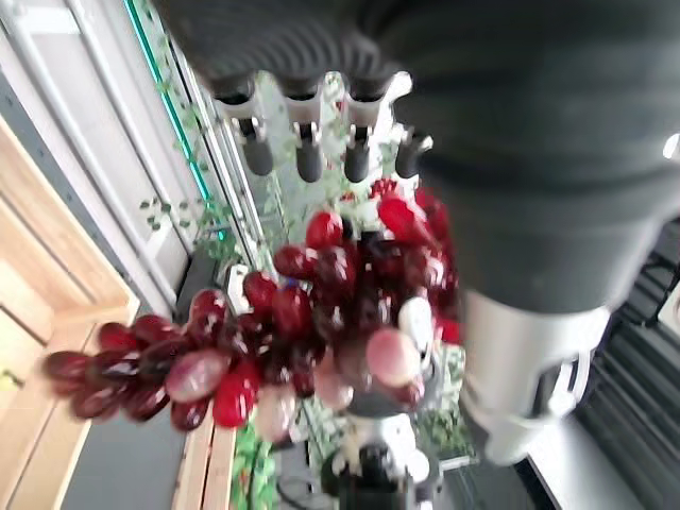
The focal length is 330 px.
The depth of the point at (428, 487) is 25 centimeters.
The depth of the point at (487, 171) is 6 centimeters.
The depth of the point at (549, 362) is 7 centimeters.
The depth of the point at (94, 249) is 48 centimeters.
The depth of the point at (428, 242) is 18 centimeters.
The depth of the point at (488, 302) is 7 centimeters.
The picture puts the point at (633, 142) at a depth of 5 centimeters.
Measured point to point, the point at (488, 302) and the point at (633, 142) are 4 centimeters apart.
